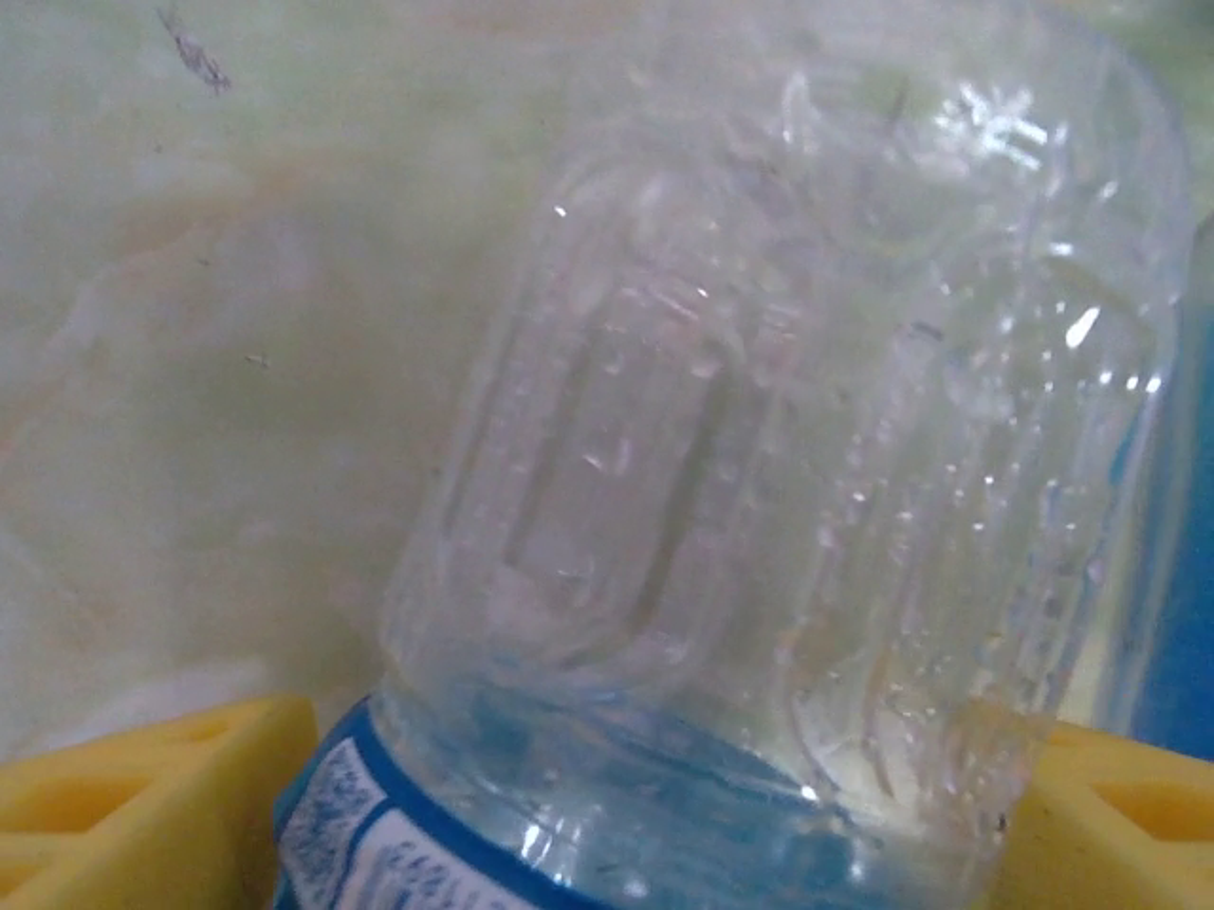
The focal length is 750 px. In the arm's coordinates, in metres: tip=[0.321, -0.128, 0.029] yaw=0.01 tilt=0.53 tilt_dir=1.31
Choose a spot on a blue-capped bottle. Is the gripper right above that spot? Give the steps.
Blue-capped bottle: pixel (748, 579)
Spot straight below the gripper: (615, 687)
Error right in the picture ≈ 0.018 m
Error up in the picture ≈ 0.014 m
Picture right, in the arm's axes = (cos(yaw), sin(yaw)) = (cos(0.01), sin(0.01)) = (1.000, 0.010)
Picture up, in the arm's axes = (-sin(yaw), cos(yaw)) = (-0.010, 1.000)
Move = error right × picture right + error up × picture up = 0.018 × (1.000, 0.010) + 0.014 × (-0.010, 1.000) = (0.018, 0.014) m
New position = tip + move = (0.321, -0.128) + (0.018, 0.014) = (0.339, -0.114) m
Length of the move = √(0.018² + 0.014²) = 0.023 m
Lined up (within 0.02 m)? 0.023 ≥ 0.02, so no
